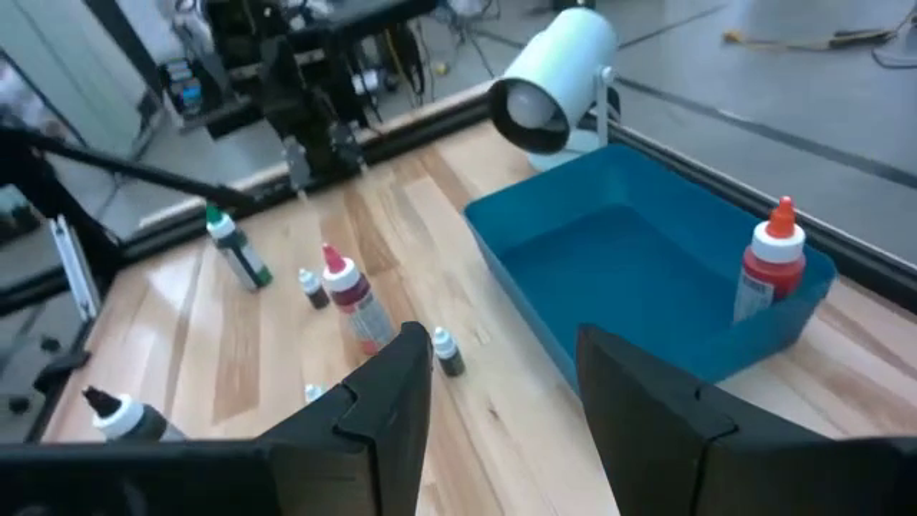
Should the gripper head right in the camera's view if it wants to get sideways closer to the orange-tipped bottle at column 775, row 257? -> yes
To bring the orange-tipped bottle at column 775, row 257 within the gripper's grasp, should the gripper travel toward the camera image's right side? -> yes
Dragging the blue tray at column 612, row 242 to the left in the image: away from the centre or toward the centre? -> toward the centre
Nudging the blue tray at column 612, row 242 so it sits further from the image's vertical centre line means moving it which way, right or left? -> right
